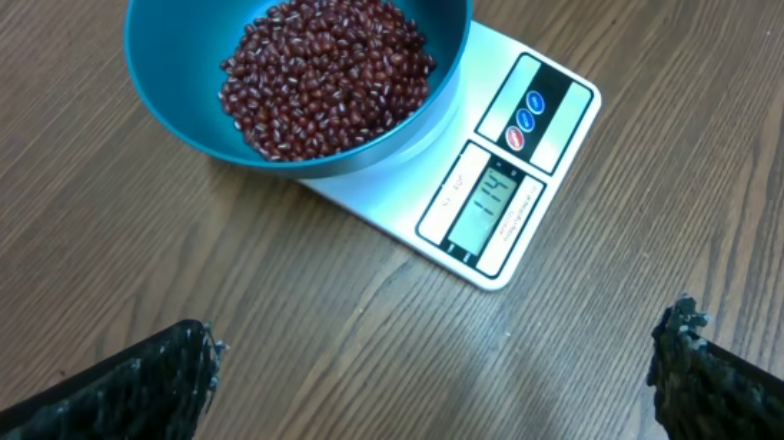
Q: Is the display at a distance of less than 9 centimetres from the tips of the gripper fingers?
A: no
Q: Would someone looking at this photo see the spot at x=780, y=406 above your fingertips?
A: no
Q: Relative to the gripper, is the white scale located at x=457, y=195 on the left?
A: no
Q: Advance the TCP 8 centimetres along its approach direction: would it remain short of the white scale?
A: yes
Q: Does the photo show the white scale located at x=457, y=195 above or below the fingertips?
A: above
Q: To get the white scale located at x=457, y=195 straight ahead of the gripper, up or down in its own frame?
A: down
